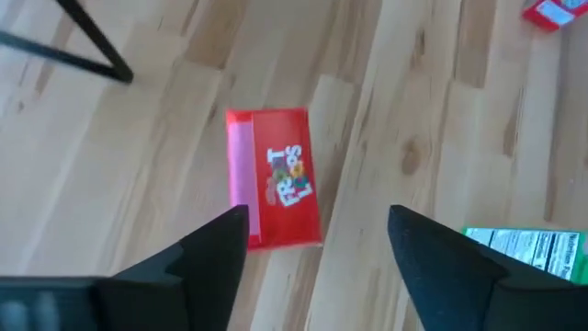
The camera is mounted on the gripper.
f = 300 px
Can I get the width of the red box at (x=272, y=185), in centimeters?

Just about 4.2 cm.

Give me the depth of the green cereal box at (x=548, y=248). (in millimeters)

Around 201 mm.

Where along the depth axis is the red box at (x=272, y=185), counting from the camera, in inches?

Around 5.8 in.

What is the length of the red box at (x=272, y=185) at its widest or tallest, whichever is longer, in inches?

It measures roughly 2.7 in.

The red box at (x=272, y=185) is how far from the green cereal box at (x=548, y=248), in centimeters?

About 19.7 cm, straight-line.

